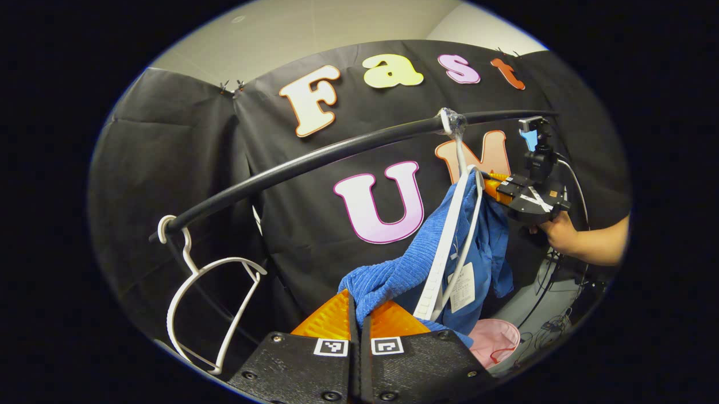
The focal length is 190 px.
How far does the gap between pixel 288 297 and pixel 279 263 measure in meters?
0.177

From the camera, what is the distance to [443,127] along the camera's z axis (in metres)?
0.159

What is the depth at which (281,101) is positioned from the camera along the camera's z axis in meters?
0.612

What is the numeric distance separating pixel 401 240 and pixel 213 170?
2.298 ft

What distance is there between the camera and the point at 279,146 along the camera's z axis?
64.6 centimetres

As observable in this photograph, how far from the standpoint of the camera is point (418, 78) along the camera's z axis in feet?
1.719

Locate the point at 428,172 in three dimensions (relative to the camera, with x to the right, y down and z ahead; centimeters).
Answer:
(24.0, -11.8, 60.4)

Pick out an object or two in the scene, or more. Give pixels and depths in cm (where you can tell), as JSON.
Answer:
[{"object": "empty white hanger", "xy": [211, 306]}, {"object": "white tag", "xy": [462, 288]}, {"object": "pink laundry hamper", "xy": [495, 341]}, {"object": "black rail", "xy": [311, 154], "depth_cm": 14.6}, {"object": "blue ribbed garment", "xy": [414, 267]}]

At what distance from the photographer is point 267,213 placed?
0.641 meters

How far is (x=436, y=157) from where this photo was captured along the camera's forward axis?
0.590 meters

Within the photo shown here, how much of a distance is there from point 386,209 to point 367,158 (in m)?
0.214

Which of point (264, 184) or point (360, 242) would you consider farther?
point (360, 242)

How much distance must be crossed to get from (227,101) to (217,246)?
2.421 ft

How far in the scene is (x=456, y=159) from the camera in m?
0.551

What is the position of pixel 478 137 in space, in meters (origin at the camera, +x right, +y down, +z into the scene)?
(0.437, -0.272, 0.535)

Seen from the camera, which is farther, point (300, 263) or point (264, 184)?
point (300, 263)

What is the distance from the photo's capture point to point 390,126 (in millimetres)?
585
